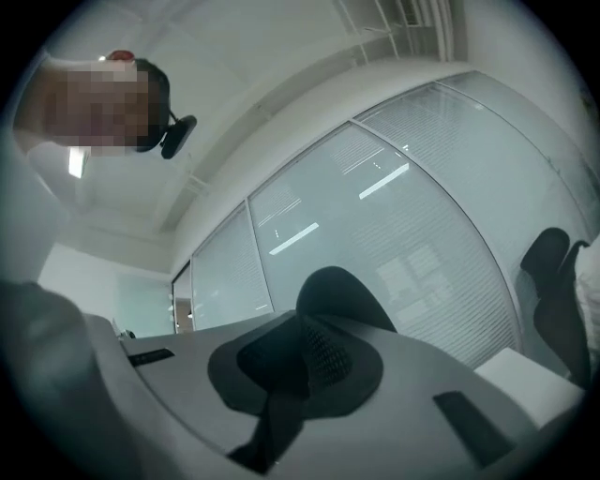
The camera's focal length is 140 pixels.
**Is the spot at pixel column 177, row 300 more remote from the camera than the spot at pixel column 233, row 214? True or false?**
True.

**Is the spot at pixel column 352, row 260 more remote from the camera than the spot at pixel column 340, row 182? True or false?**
False.

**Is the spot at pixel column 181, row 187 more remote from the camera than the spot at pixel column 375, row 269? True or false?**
True.

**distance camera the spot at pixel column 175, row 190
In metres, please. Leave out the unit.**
1.60

